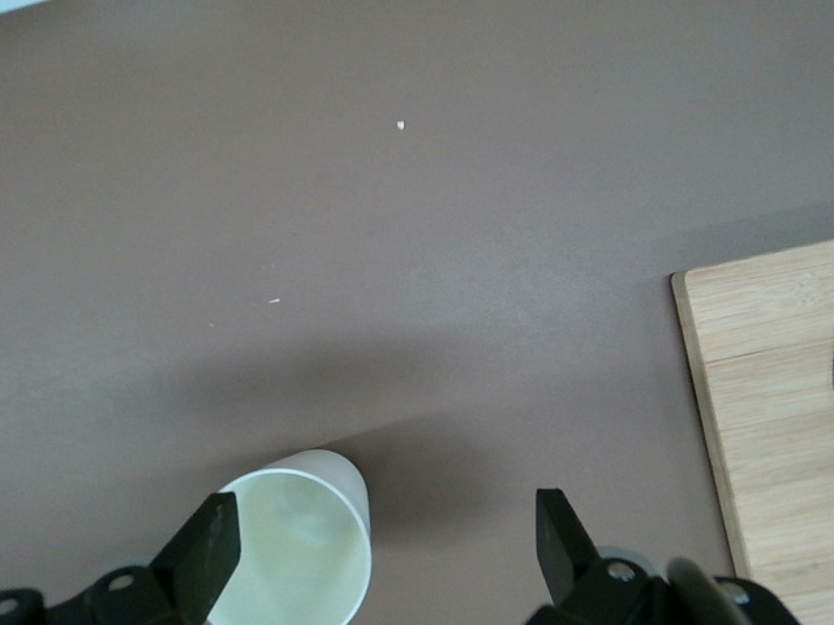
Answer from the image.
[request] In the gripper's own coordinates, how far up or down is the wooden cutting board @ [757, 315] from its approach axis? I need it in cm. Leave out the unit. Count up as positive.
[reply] 4.6
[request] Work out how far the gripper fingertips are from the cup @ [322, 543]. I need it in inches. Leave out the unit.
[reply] 5.3
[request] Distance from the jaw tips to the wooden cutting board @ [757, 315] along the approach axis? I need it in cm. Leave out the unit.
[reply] 11.3
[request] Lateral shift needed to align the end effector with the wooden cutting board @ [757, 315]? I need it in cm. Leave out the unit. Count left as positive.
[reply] -19.6
